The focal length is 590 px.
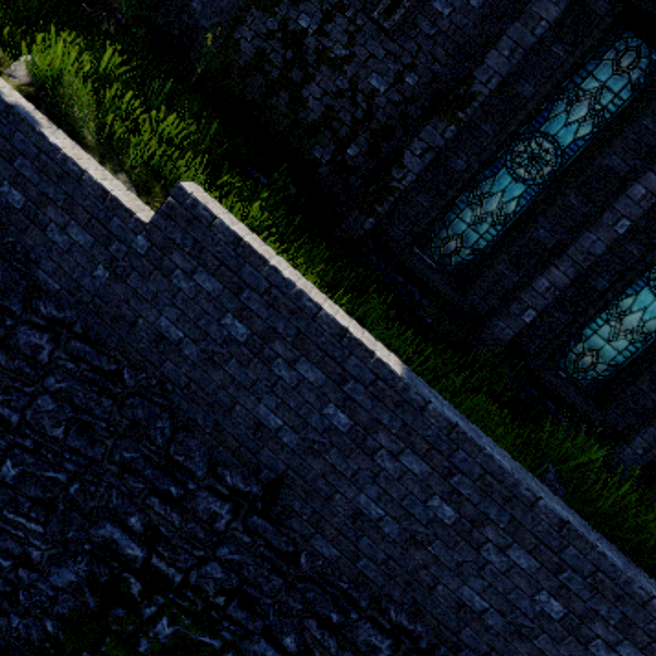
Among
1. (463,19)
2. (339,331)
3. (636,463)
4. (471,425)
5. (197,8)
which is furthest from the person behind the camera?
(197,8)

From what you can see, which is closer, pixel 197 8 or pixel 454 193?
pixel 454 193

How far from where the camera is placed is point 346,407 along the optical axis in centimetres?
656

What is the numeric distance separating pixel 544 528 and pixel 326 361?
113 inches

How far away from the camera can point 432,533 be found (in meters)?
6.80

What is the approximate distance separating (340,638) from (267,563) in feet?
3.92

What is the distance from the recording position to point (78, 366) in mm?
6731

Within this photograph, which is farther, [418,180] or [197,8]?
[197,8]

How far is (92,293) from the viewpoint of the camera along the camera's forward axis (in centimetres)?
659

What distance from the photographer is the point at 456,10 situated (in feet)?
31.4

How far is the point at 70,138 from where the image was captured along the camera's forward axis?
7.03 metres

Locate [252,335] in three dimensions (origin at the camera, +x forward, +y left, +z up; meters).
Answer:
(6.48, 0.86, -0.07)

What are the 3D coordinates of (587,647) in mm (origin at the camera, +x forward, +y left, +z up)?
(6904, -2716, -3395)

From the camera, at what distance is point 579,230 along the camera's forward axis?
10023mm

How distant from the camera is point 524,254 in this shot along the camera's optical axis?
10.2 metres

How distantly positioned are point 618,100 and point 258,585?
8.94 m

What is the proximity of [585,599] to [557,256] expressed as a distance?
17.3ft

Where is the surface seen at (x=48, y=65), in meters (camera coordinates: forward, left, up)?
(7.72, 3.96, 3.73)

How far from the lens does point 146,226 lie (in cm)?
632

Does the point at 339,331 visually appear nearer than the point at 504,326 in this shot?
Yes

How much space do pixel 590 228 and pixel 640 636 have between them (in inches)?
225

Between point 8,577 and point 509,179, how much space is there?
9439 millimetres

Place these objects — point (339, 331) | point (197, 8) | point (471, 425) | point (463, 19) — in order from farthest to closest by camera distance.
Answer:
point (197, 8) → point (463, 19) → point (471, 425) → point (339, 331)
